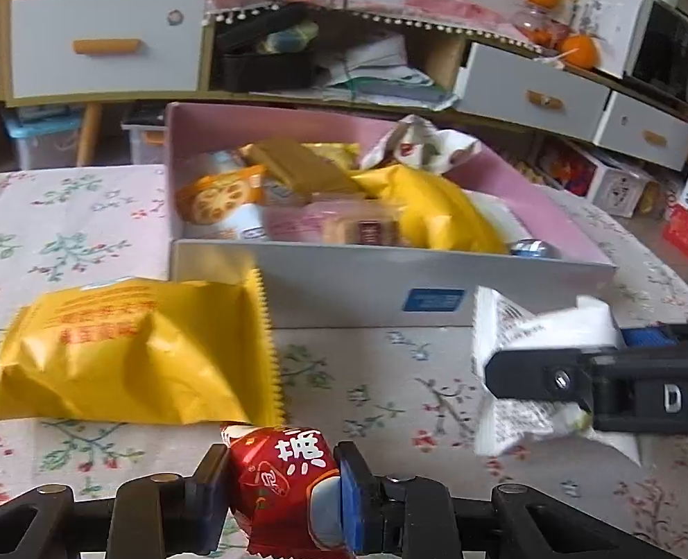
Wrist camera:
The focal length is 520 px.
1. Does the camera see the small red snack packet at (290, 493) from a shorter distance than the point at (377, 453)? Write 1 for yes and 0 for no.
1
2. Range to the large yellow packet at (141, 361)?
Close to 0.154 metres.
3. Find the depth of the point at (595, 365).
0.128 metres.
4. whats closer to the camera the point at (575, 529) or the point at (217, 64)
The point at (575, 529) is in front.
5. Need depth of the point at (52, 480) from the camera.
0.148 metres, roughly.
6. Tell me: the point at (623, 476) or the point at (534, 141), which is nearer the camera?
The nearer one is the point at (623, 476).
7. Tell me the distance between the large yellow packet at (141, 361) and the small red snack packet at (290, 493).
0.071 metres
